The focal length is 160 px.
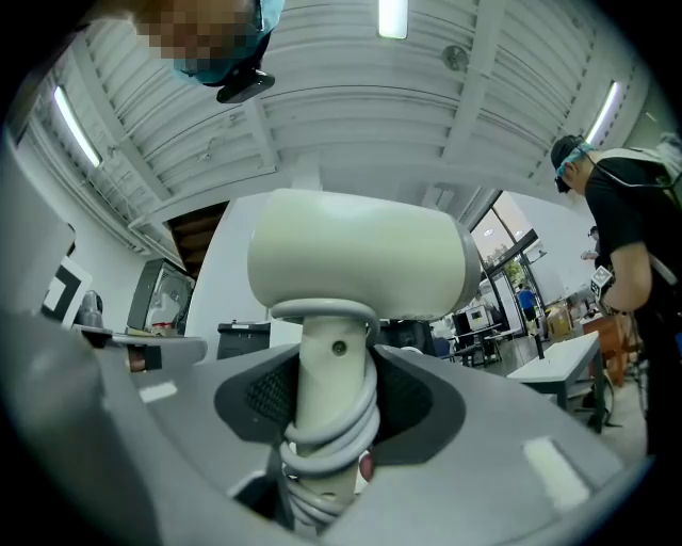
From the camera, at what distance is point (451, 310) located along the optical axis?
9.2cm

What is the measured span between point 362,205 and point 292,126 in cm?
178.0

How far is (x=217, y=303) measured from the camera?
109.7 cm

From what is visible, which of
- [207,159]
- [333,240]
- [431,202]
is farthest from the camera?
[431,202]

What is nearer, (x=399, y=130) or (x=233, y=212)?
(x=399, y=130)

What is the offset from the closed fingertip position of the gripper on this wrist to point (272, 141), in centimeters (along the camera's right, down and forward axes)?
(-65.7, -127.9, 114.3)

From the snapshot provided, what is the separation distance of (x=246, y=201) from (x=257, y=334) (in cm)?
141.5

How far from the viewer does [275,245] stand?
76 mm

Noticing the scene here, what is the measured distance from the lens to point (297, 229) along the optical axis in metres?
0.078

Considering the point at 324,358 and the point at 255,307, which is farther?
the point at 255,307

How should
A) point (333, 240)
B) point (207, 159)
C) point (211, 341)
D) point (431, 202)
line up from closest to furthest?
point (333, 240), point (211, 341), point (207, 159), point (431, 202)

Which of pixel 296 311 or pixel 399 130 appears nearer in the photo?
pixel 296 311

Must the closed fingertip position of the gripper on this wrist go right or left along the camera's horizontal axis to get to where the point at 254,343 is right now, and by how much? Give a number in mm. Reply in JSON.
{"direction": "left", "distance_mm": 578}

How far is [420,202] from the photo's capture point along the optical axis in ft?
16.330

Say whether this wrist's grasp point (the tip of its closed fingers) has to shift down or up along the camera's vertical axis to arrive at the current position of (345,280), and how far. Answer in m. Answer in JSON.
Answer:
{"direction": "up", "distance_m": 0.047}

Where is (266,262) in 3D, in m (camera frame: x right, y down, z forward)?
(-0.037, -0.003, 0.077)

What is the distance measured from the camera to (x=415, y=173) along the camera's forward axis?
1459mm

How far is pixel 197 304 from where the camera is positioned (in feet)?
3.339

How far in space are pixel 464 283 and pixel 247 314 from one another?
142.4cm

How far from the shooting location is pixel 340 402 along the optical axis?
0.242ft

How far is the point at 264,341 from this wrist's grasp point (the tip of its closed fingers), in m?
1.084

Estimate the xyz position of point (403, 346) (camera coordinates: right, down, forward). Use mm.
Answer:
(503, 629, 1177)

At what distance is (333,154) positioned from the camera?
142.6 cm

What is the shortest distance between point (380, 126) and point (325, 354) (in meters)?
1.873

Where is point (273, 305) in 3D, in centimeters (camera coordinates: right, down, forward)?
(-3.9, 2.2, 8.9)

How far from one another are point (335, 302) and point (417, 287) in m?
0.045

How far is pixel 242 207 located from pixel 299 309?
6.243 feet
